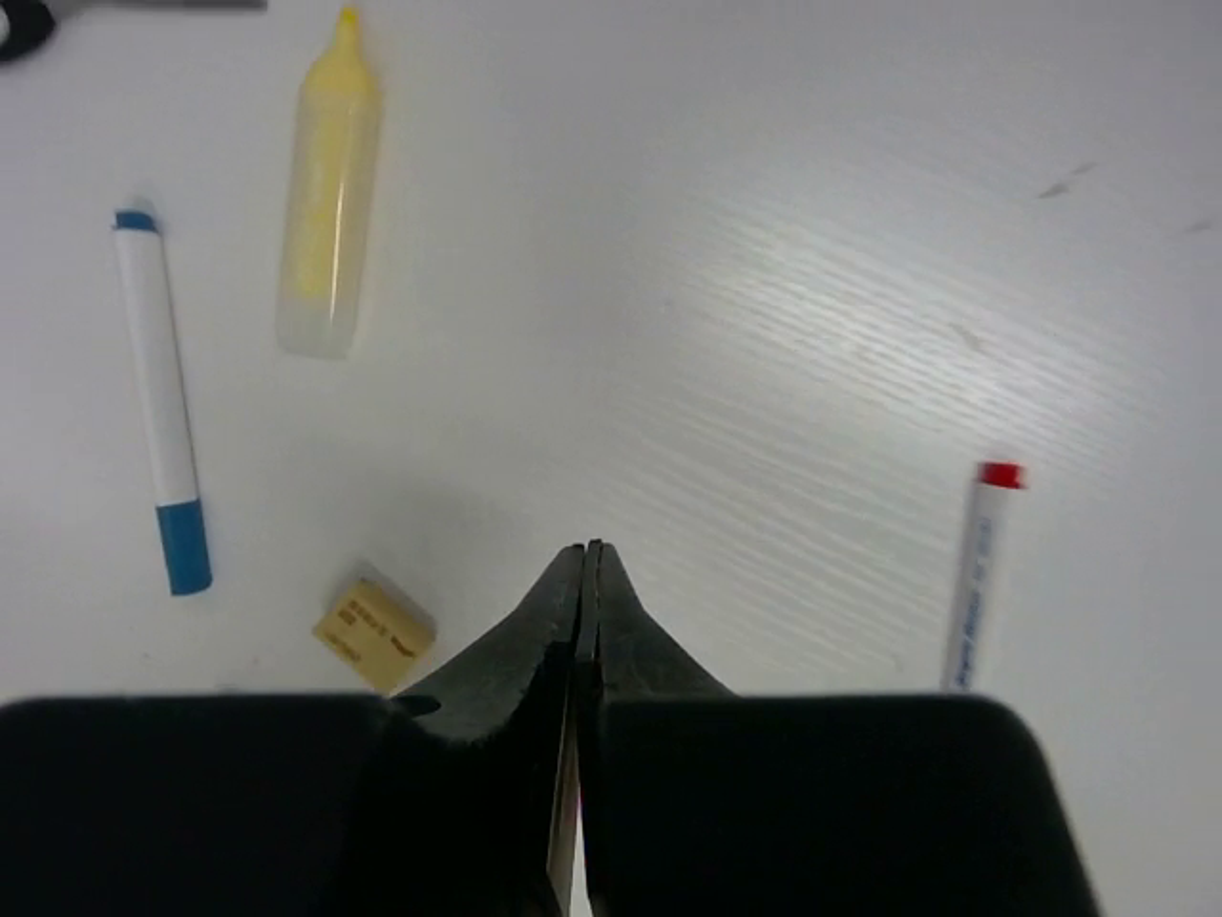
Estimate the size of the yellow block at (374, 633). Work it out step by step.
Actual size ≈ 3.0 cm
Edges: (339, 602), (410, 666)
Size in pixels = sqrt((410 - 339)^2 + (666 - 602)^2) = 96 px
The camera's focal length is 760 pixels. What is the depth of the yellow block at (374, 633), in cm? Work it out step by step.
Distance from the camera = focal length * actual size / size in pixels = 760 * 3.0 / 96 = 23.8 cm
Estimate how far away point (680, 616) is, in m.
0.242
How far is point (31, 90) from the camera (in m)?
0.228
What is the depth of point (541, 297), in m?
0.231
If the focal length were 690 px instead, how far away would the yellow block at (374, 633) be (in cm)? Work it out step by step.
Distance from the camera = focal length * actual size / size in pixels = 690 * 3.0 / 96 = 21.6 cm
